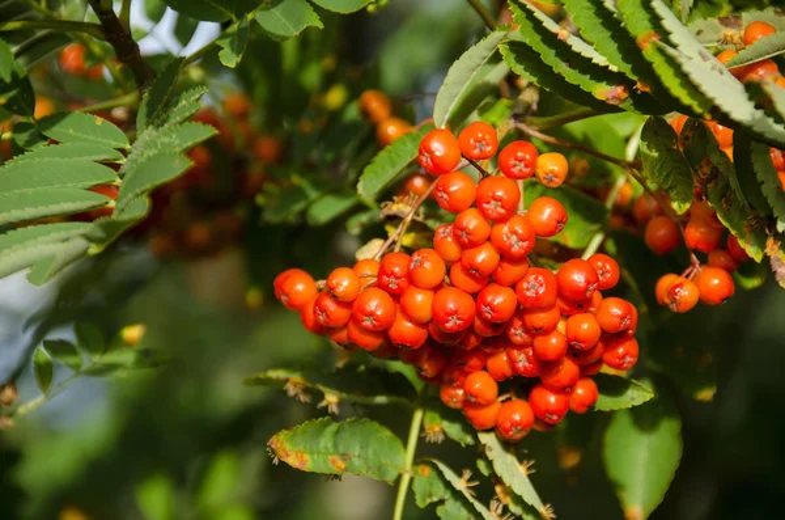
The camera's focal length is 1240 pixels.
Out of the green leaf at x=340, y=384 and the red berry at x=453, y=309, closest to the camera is the red berry.
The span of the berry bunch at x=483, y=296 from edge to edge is 7.7 centimetres.
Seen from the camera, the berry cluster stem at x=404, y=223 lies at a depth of 28.0 centimetres.
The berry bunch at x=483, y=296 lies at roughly 26.2 centimetres from the camera.
